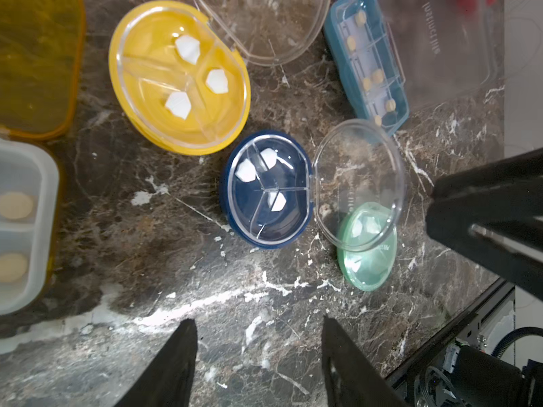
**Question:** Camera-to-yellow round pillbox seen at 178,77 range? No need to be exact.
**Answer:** 13 cm

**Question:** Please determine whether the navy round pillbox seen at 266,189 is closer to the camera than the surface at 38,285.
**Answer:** no

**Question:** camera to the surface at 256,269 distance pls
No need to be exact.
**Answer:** 17 cm

